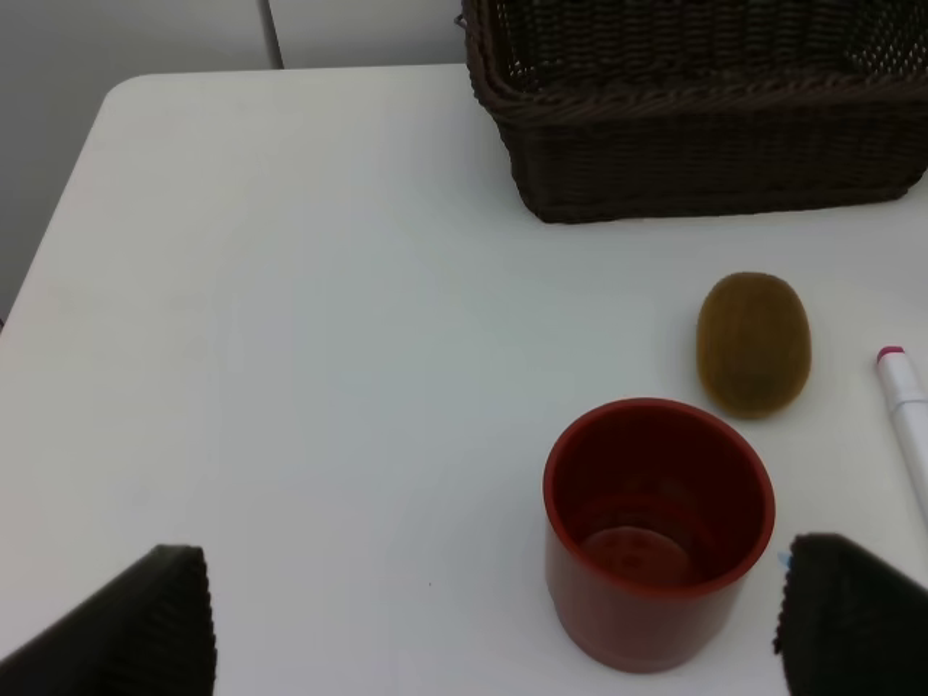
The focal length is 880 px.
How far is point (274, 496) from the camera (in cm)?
43.4
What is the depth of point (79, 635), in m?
0.094
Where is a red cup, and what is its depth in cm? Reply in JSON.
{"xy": [659, 496], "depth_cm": 38.9}
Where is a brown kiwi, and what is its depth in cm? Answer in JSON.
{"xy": [751, 341], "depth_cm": 44.0}
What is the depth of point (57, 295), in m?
0.525
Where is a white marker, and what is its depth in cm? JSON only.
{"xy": [906, 402], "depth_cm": 43.4}
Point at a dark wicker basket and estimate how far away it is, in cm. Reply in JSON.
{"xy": [632, 108], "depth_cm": 45.3}
